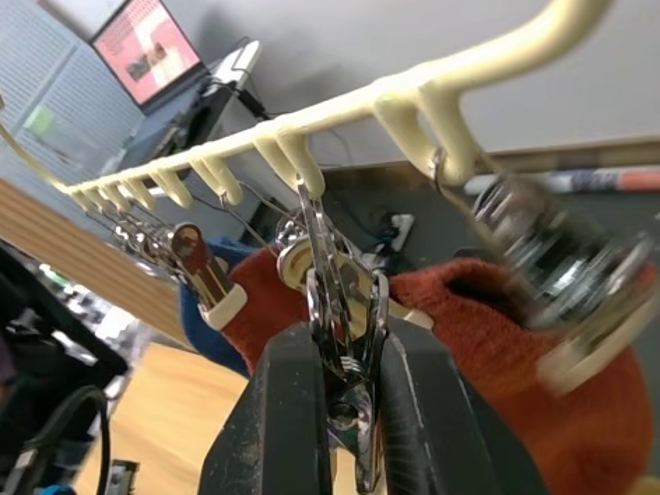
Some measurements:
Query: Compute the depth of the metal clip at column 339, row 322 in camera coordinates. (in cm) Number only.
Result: 9.5
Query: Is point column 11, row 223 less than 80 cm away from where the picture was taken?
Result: Yes
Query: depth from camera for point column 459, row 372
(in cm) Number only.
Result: 7.6
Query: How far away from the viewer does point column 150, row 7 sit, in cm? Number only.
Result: 127.5
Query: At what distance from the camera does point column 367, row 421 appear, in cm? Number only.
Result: 9.3
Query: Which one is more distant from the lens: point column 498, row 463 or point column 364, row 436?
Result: point column 364, row 436
